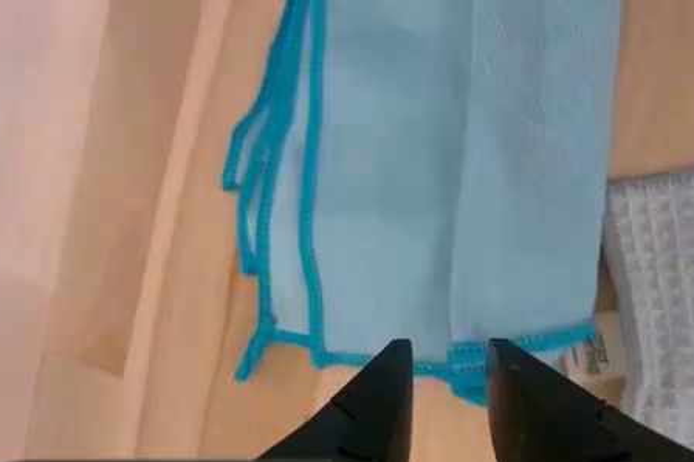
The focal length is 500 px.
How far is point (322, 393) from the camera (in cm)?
20.4
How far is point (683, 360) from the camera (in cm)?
16.8
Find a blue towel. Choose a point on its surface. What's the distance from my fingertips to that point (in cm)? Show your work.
Where the fingertips would meet: at (447, 372), depth ≈ 11.0 cm
Blue towel: at (415, 171), depth ≈ 19.1 cm
Forward = object depth − fingertip depth = 19.1 − 11.0 = 8.1 cm
Right of the fingertips ≈ -0.4 cm
Down from the fingertips ≈ -6.2 cm
Total distance = √(forward² + right² + down²) = √(8.1² + (-0.4)² + (-6.2)²) = 10.2 cm
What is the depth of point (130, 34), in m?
0.218
